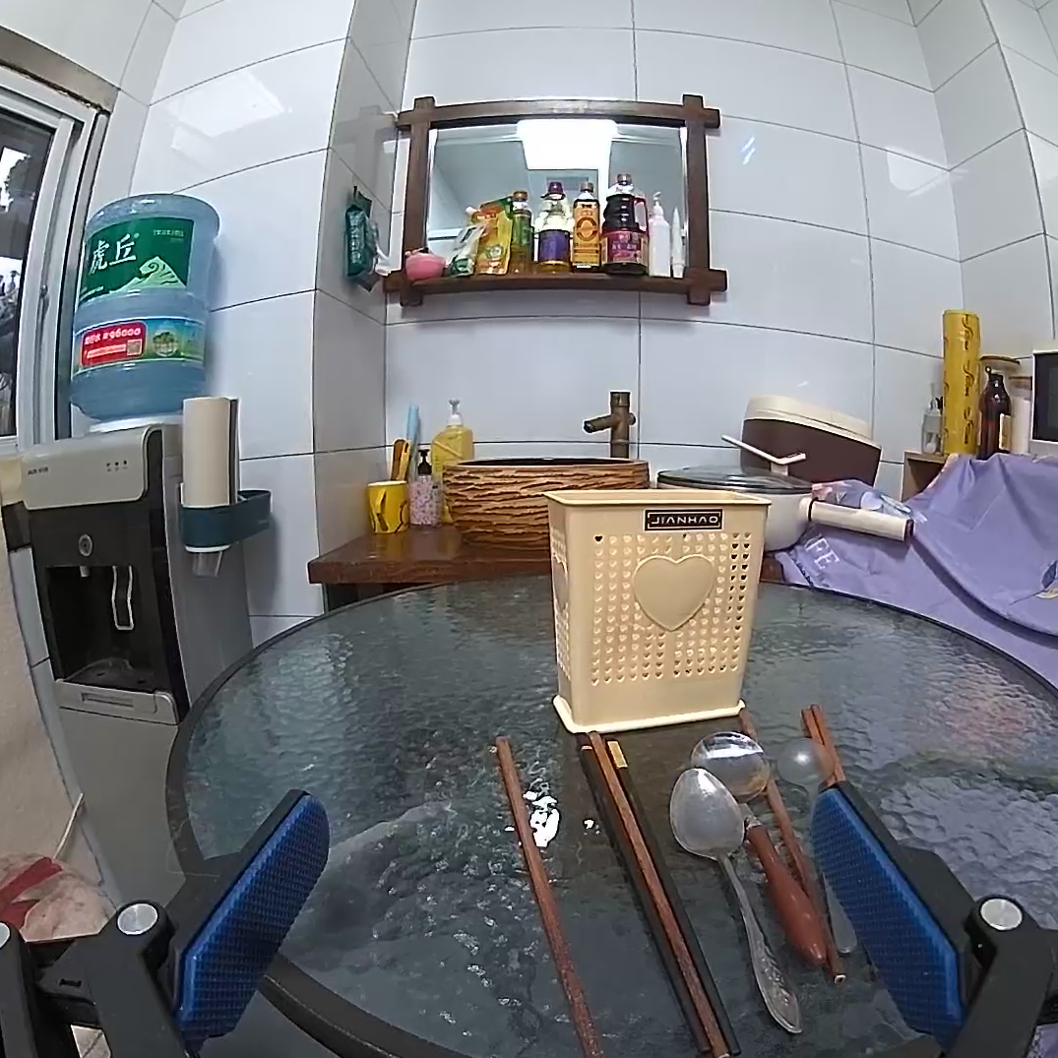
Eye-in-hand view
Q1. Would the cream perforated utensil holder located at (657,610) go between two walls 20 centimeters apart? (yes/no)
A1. yes

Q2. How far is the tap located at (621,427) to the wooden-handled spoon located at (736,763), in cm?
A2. approximately 105.8 centimeters

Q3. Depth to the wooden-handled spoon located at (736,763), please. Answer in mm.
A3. approximately 329 millimeters

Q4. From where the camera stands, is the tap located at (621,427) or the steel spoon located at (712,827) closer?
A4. the steel spoon

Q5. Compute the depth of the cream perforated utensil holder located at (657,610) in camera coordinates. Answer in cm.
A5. approximately 38.8 centimeters

